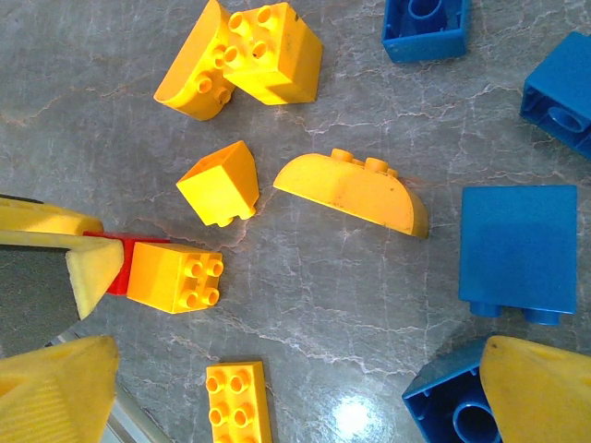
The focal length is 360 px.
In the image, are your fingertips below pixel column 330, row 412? Nope
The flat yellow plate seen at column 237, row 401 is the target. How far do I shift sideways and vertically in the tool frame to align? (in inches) 1.3 to the left, 3.7 down
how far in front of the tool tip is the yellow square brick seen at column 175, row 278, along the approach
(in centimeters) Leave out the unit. 8.2
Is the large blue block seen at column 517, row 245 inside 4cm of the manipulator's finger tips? Nope
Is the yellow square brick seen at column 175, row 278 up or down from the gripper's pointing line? down
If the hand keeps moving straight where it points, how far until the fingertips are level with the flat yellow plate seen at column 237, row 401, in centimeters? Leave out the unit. 5.6
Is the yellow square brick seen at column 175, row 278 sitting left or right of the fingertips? left
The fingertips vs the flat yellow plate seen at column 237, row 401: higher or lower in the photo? Higher
